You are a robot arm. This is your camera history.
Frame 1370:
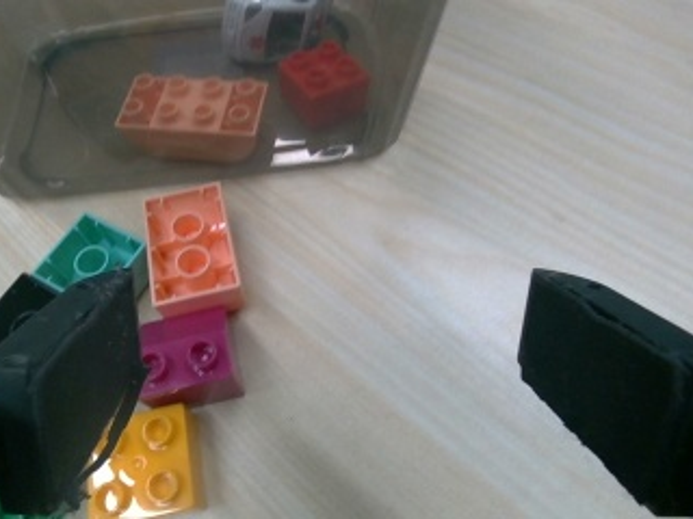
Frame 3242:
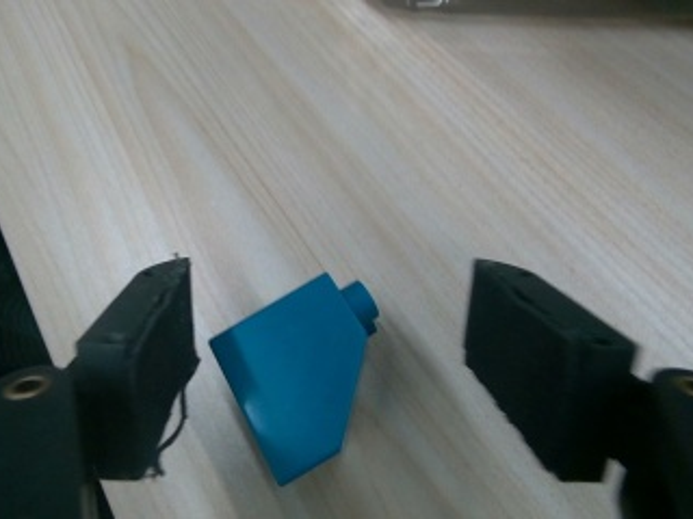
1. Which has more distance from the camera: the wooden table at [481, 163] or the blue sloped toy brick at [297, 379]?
the wooden table
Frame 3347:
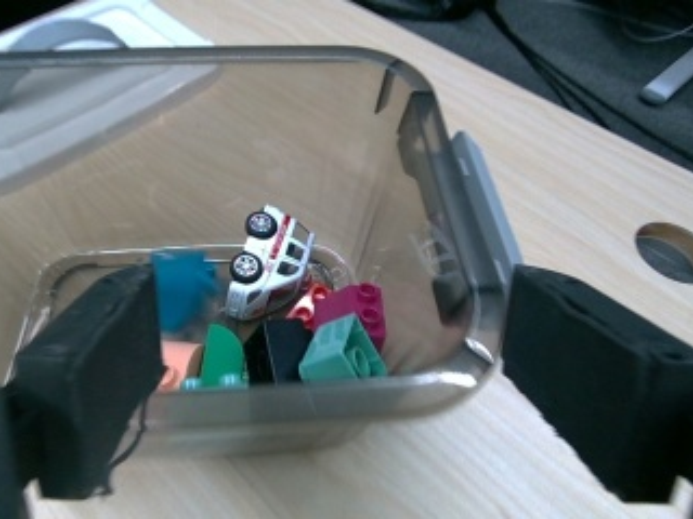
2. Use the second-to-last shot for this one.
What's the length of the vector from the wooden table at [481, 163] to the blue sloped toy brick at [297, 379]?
8.8 cm
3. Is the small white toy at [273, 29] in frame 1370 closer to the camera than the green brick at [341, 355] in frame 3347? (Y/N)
N
